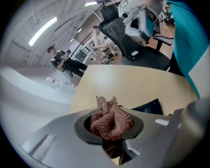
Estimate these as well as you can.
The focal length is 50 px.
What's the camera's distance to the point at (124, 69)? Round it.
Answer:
About 0.27 m
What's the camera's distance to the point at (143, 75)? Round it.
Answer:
About 0.20 m
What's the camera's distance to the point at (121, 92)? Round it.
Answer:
About 0.23 m
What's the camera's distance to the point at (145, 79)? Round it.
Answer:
About 0.19 m
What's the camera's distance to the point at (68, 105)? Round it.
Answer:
About 0.75 m
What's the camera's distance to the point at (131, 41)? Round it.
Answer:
About 0.47 m
